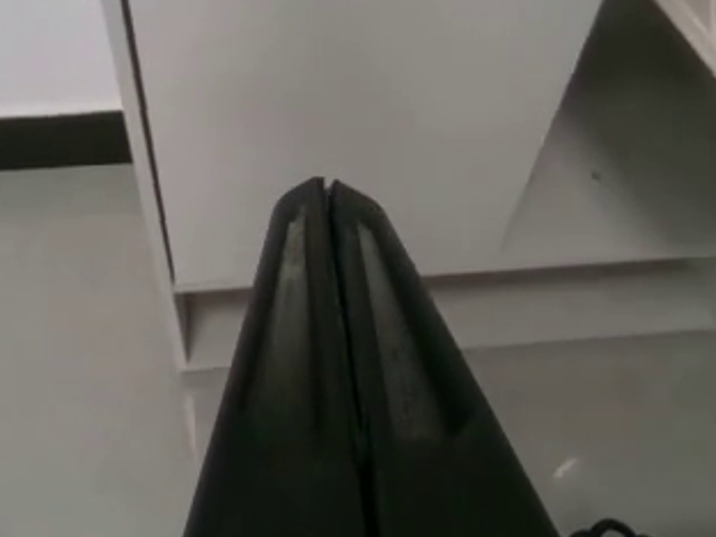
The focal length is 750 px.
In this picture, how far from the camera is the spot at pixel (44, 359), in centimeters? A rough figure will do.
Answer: About 62 cm
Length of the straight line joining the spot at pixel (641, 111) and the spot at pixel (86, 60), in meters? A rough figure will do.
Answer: About 0.47 m
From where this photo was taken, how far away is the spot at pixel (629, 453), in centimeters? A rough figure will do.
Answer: About 64 cm
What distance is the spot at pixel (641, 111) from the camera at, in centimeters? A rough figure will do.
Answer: About 65 cm
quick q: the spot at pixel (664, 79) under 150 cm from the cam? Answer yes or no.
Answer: Yes
